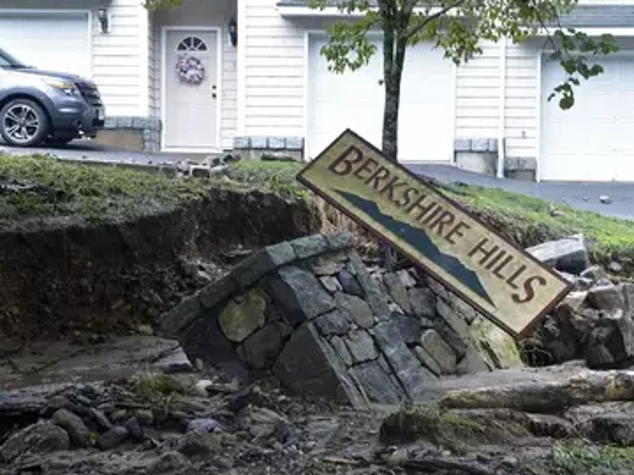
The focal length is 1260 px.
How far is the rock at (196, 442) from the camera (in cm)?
679.7
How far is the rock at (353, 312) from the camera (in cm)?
898.4
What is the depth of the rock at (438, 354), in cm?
989.8
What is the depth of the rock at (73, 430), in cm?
712.1
